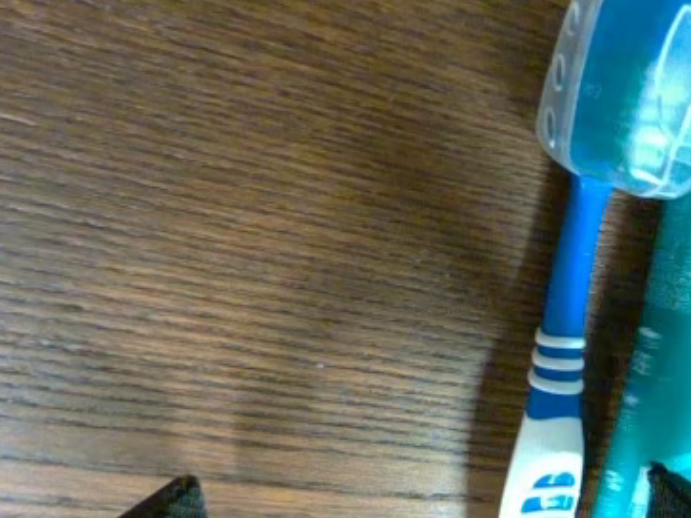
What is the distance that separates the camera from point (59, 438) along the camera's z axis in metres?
0.105

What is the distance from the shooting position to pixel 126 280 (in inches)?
3.91

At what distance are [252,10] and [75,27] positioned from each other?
0.078ft

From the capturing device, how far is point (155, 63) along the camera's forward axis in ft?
0.303

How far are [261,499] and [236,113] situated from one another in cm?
6.5

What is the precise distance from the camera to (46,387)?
0.337 feet

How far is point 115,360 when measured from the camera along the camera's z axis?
10.2 cm

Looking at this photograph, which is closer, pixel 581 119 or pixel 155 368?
pixel 581 119

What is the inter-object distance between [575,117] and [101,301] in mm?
75

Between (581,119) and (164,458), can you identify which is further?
(164,458)

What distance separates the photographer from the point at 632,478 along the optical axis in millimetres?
104

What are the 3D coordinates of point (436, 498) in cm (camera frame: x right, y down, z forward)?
(1.7, 4.4, 11.2)

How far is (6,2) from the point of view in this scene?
0.090 m

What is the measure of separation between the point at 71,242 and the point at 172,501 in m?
0.041

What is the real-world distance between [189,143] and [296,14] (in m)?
0.024

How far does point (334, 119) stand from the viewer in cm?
9.5

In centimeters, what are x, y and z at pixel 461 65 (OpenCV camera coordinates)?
(1.8, -2.9, 9.3)

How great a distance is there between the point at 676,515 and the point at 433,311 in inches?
1.87

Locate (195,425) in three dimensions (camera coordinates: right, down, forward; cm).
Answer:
(-2.5, 2.8, 10.6)

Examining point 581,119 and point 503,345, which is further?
point 503,345

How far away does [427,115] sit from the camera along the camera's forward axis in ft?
0.311
